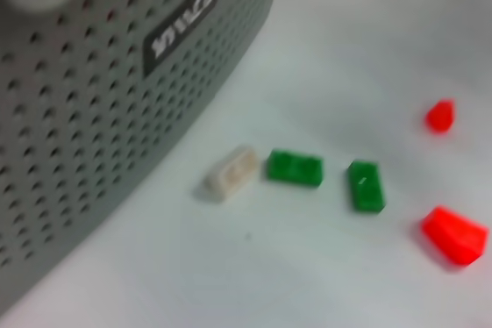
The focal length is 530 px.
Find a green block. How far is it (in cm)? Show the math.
Pixel: (288, 167)
Edge pixels: (267, 163), (322, 172)
Apparent size = sqrt((322 - 267)**2 + (172 - 163)**2) = 56 px
Actual size ~ 3.2 cm
Distance = focal length * actual size / apparent size = 530 * 3.2 / 56 = 30.3 cm
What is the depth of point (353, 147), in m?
0.34
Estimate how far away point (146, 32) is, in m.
0.19
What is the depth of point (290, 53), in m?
0.37
